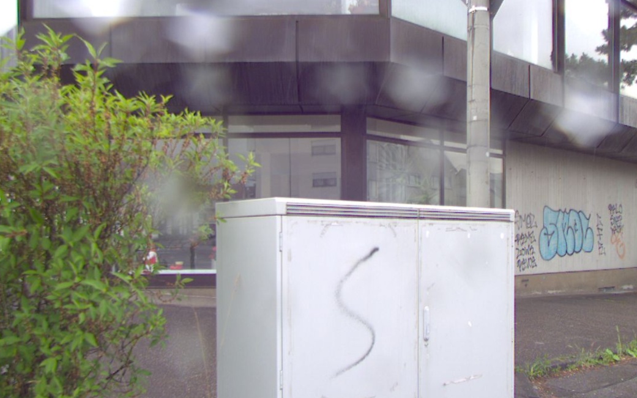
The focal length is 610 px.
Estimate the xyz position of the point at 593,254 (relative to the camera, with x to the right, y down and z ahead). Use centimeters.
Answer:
(719, 140, 1567)

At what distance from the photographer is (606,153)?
16.3 m

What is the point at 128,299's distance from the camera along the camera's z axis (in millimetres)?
2630

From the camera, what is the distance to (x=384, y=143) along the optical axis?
11303 millimetres

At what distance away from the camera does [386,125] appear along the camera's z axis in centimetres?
1318

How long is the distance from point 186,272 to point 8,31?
49.7 inches

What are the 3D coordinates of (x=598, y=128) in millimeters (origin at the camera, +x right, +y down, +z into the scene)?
(6332, -1522, 13726)

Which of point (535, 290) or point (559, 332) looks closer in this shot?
point (559, 332)

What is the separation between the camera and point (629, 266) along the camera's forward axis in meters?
17.0

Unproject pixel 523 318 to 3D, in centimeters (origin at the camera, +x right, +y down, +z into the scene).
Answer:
(336, 188, 977)

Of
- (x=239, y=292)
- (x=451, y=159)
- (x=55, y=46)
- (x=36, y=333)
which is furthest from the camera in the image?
(x=451, y=159)

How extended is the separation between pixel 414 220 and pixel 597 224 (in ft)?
47.6

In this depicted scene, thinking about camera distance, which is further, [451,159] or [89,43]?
[451,159]

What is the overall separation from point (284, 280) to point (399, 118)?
29.4ft

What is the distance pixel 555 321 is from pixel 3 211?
29.3 ft

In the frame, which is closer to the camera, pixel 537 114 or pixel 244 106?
pixel 244 106

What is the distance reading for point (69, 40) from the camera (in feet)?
7.04

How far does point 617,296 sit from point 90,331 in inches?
453

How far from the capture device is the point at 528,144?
13.9m

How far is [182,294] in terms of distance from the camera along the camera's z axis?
8.23 feet

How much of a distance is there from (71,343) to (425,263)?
16.3 feet

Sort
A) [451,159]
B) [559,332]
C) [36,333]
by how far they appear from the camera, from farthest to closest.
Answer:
[451,159] > [559,332] > [36,333]

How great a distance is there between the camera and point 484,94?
416cm
